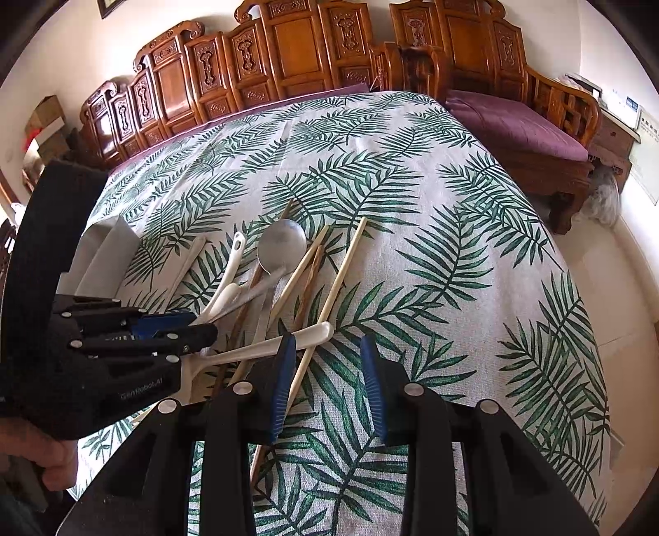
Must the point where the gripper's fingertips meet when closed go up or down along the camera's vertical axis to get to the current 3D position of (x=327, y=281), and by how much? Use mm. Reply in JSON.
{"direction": "up", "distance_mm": 34}

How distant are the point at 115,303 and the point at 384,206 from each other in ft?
0.811

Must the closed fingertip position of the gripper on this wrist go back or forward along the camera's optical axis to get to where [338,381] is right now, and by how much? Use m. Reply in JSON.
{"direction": "forward", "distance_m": 0.019}

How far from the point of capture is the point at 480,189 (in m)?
0.233

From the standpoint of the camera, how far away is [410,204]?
230 mm

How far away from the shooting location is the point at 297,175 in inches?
11.47

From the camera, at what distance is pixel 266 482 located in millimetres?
115

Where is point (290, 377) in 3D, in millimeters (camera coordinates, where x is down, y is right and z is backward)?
(40, -15, -97)

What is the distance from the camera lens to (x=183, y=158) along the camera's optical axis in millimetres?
438

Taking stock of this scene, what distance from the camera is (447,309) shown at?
0.164 m

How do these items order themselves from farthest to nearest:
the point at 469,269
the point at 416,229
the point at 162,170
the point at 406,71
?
the point at 406,71 → the point at 162,170 → the point at 416,229 → the point at 469,269

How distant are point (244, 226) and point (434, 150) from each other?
0.260 metres

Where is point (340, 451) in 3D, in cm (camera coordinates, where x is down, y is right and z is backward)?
(10.0, 0.7, -12.3)

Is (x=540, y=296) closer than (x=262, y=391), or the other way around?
(x=262, y=391)

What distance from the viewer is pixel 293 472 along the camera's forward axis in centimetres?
11.8

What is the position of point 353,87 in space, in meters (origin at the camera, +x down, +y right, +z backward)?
(-0.830, 0.111, -0.874)

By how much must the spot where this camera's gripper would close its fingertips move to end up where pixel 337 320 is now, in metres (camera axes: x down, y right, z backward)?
(-0.008, 0.005, -0.045)

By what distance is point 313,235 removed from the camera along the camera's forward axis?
225 millimetres

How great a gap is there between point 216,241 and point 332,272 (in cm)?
13.4

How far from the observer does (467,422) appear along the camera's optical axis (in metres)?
0.064

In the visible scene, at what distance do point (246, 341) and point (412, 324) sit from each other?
0.118 m

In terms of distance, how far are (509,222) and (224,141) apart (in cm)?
50.8

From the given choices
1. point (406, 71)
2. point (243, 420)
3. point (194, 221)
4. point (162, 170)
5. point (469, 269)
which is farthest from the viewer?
point (406, 71)

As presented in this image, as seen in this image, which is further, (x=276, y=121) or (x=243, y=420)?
(x=276, y=121)

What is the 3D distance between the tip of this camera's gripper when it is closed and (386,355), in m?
0.045

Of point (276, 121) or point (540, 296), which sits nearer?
point (540, 296)

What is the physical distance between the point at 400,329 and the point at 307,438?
0.092 meters
